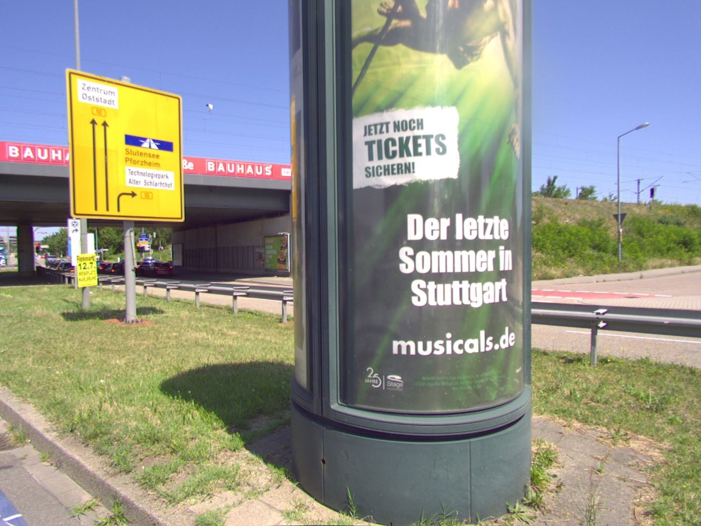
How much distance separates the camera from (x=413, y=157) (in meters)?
2.15

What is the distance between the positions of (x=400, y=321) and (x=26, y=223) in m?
42.7

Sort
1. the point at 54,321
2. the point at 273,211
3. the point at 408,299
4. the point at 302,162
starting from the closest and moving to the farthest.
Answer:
the point at 302,162 < the point at 54,321 < the point at 408,299 < the point at 273,211

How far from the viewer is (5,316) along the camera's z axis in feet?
33.8

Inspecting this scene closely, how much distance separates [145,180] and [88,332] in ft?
11.7

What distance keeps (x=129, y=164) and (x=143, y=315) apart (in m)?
3.86

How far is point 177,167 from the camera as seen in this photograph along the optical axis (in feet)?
34.3

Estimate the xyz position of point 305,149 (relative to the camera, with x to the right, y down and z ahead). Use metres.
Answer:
(-0.26, -0.63, 2.46)

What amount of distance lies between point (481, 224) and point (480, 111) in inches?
21.6

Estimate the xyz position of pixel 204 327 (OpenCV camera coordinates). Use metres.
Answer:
(-3.00, 1.29, 8.84)

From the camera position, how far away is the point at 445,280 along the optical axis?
7.17ft

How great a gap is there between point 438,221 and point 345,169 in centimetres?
53

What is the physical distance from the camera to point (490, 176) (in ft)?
7.29

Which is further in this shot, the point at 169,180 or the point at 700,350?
the point at 169,180

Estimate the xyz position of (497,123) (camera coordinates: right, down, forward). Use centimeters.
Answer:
(71, -66, 217)

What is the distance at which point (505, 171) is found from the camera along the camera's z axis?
88.4 inches

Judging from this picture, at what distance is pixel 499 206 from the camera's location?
7.31ft

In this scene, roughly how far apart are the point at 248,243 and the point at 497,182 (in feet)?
118

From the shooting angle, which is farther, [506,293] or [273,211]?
[273,211]

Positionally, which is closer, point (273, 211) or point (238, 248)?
point (273, 211)

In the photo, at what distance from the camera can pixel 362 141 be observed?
2.18m

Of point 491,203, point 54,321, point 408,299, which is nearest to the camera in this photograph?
point 491,203

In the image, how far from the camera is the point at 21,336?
7.43 metres
